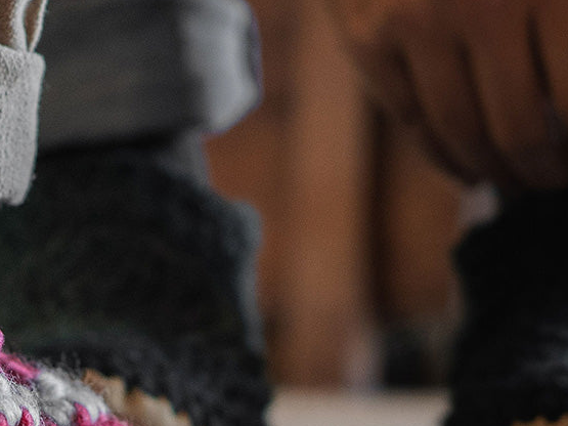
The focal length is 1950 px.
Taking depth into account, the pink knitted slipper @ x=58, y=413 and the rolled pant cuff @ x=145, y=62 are 24.1 centimeters apart.
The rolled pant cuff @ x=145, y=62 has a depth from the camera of 74.0 centimeters.
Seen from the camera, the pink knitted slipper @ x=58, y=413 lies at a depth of 52.6 centimeters.
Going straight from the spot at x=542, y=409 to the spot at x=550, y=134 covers 13.4 centimeters.
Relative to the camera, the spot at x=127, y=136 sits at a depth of 73.6 centimeters.
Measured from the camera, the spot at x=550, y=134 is 73.0 centimeters away.
